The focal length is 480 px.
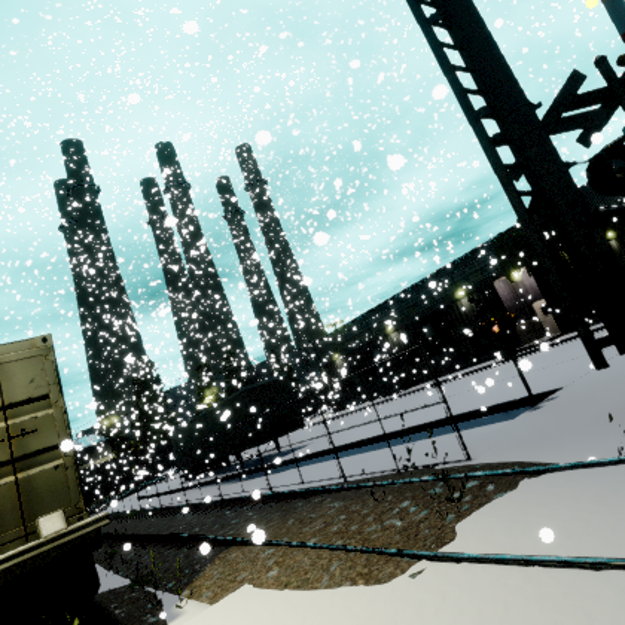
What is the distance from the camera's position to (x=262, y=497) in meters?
12.6

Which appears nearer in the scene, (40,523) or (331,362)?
(40,523)

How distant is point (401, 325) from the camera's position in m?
42.9

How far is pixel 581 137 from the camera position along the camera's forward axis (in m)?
7.52

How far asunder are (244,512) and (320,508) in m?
3.90

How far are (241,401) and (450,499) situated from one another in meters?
19.5

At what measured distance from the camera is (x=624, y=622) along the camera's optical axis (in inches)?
114

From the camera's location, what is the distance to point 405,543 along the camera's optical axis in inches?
219

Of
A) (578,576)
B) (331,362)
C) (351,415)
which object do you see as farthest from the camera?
(331,362)

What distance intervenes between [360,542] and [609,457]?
10.2 feet

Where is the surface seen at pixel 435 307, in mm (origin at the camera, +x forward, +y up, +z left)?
(39224, 595, -10339)

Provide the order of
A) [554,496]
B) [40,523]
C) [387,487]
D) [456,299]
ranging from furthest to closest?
1. [456,299]
2. [387,487]
3. [40,523]
4. [554,496]

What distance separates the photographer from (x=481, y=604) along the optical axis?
374cm

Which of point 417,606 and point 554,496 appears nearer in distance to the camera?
point 417,606

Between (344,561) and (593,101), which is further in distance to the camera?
(593,101)

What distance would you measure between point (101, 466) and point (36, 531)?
58.3 metres

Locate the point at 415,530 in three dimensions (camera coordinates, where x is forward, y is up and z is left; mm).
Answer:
(5844, -2498, -1236)

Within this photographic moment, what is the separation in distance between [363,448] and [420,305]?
23429mm

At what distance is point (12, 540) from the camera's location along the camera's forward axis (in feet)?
21.6

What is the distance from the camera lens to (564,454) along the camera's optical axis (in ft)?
21.0

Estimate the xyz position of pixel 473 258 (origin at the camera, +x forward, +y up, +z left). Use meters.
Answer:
(35.14, 4.22, -12.33)

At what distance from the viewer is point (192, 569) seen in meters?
8.74

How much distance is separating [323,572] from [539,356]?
2395 cm
